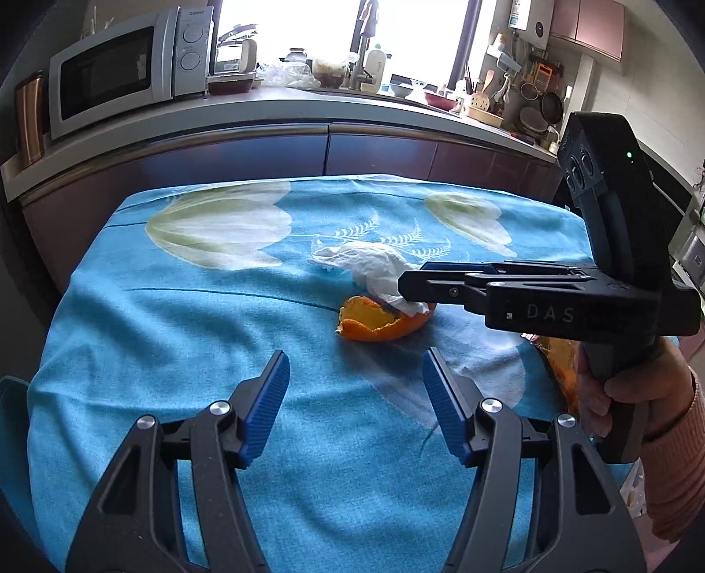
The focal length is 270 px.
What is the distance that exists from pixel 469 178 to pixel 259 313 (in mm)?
894

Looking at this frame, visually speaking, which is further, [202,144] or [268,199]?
[202,144]

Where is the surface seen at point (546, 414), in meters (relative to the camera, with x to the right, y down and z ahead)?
(0.139, 0.093, 0.144)

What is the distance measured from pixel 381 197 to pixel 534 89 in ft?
6.541

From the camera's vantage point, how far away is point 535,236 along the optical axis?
0.343 metres

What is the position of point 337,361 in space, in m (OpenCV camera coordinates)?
(-0.010, 0.045, 0.157)

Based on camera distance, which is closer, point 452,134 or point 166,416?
point 166,416

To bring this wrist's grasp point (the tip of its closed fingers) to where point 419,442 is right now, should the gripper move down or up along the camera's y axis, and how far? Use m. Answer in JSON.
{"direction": "down", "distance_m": 0.050}

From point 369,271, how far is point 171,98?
0.637m

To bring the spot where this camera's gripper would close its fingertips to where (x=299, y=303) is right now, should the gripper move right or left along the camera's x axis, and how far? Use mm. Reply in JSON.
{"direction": "left", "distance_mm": 37}

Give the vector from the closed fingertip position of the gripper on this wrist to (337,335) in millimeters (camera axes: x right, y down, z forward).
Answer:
(-11, -3, 40)

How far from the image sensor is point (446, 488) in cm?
10.7

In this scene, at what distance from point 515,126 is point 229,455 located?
85.71 inches

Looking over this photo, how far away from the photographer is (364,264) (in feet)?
0.596

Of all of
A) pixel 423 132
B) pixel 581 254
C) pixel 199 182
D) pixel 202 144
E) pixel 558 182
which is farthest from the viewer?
pixel 558 182

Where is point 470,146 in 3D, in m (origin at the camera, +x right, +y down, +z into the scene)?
(0.371, -0.448, 0.737)

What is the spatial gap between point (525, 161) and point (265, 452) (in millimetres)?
1350

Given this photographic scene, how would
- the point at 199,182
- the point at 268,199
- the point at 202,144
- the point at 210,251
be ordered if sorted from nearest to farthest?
the point at 210,251 → the point at 268,199 → the point at 202,144 → the point at 199,182

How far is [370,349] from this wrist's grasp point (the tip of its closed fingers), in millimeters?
38

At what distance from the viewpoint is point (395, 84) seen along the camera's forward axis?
0.992 meters

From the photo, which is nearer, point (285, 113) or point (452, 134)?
point (285, 113)

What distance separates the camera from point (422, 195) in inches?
12.81

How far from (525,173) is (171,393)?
55.39 inches

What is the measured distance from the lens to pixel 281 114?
43.1 cm

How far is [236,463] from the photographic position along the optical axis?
0.060 meters

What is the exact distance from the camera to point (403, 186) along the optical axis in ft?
1.089

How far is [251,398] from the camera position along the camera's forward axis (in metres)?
0.083
